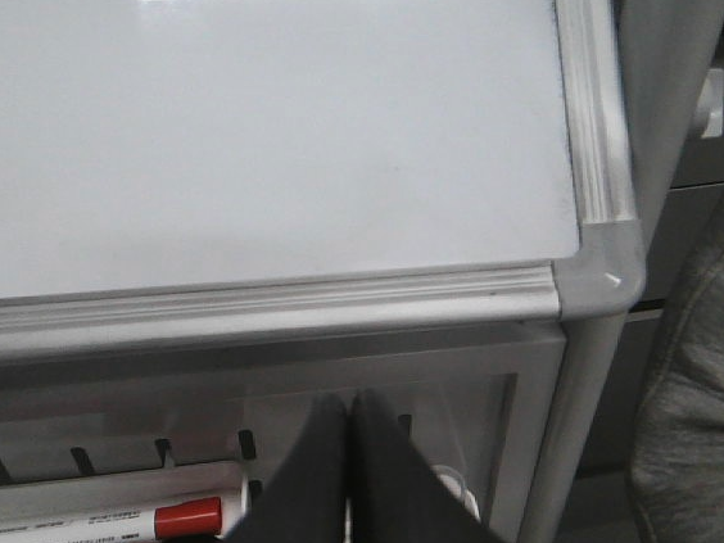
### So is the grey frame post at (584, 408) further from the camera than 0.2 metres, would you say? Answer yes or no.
Yes

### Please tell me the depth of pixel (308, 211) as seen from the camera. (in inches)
Approx. 8.2 inches

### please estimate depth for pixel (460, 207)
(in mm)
Approx. 211 millimetres

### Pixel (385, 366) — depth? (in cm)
Approx. 25.9 centimetres

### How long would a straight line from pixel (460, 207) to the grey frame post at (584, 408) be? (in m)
Approx. 0.135 metres

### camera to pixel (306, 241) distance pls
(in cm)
Approx. 20.7 centimetres

